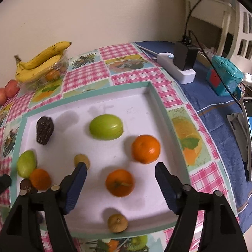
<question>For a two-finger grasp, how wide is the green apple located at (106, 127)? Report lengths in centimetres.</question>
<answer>5.0 centimetres.</answer>
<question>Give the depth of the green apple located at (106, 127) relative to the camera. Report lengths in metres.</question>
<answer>0.159 metres.</answer>
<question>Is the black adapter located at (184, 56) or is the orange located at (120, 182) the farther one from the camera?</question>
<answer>The black adapter.</answer>
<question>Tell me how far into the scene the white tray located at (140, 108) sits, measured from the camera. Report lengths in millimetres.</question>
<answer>208 millimetres.</answer>
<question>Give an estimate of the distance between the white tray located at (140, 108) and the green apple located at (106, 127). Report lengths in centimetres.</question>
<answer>8.2 centimetres.</answer>
